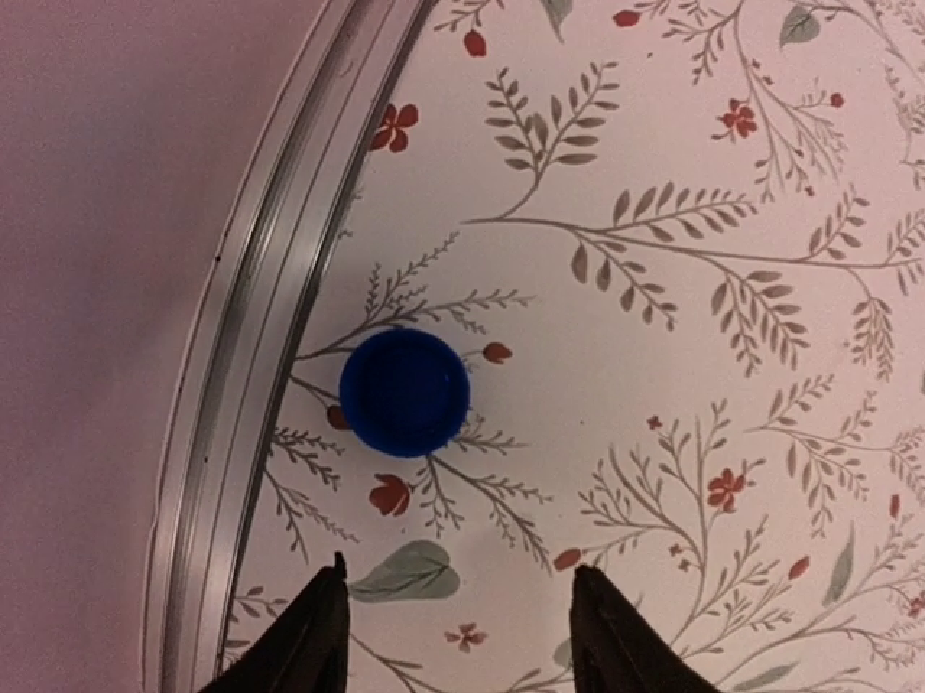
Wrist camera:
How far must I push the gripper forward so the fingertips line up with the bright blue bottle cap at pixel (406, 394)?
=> 3.9 centimeters.
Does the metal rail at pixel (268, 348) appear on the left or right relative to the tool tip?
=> Left.
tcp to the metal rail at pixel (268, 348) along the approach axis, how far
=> 5.4 centimeters.
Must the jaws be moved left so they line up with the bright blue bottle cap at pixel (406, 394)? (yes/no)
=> Yes.
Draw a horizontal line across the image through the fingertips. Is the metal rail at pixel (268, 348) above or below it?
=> Above.
